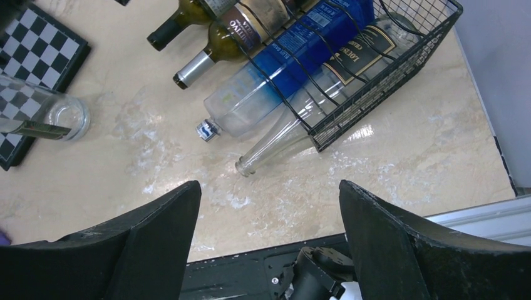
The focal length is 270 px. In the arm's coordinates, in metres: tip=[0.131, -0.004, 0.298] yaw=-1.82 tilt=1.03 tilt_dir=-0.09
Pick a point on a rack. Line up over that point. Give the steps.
Rack: at (434, 15)
Going straight down, the gripper lands at: (315, 206)
Error right in the image ≈ 0.191 m
Error up in the image ≈ 0.286 m
Image right, in the arm's axes = (cos(yaw), sin(yaw)) = (cos(-1.82), sin(-1.82)) = (-0.247, -0.969)
Image up, in the arm's axes = (-sin(yaw), cos(yaw)) = (0.969, -0.247)
Move = error right × image right + error up × image up = 0.191 × (-0.247, -0.969) + 0.286 × (0.969, -0.247) = (0.230, -0.256) m
New position = tip + move = (0.131, -0.004) + (0.230, -0.256) = (0.361, -0.260) m
Length of the move = √(0.230² + (-0.256)²) = 0.344 m
Lined up already (within 0.02 m)? 0.344 ≥ 0.02, so no
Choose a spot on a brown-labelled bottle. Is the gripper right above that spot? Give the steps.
Brown-labelled bottle: at (238, 29)
Going straight down, the gripper lands at: (315, 206)
Error right in the image ≈ -0.095 m
Error up in the image ≈ 0.257 m
Image right, in the arm's axes = (cos(yaw), sin(yaw)) = (cos(-1.82), sin(-1.82)) = (-0.247, -0.969)
Image up, in the arm's axes = (-sin(yaw), cos(yaw)) = (0.969, -0.247)
Move = error right × image right + error up × image up = -0.095 × (-0.247, -0.969) + 0.257 × (0.969, -0.247) = (0.272, 0.029) m
New position = tip + move = (0.131, -0.004) + (0.272, 0.029) = (0.403, 0.025) m
Length of the move = √(0.272² + 0.029²) = 0.274 m
Lined up (within 0.02 m)? 0.274 ≥ 0.02, so no
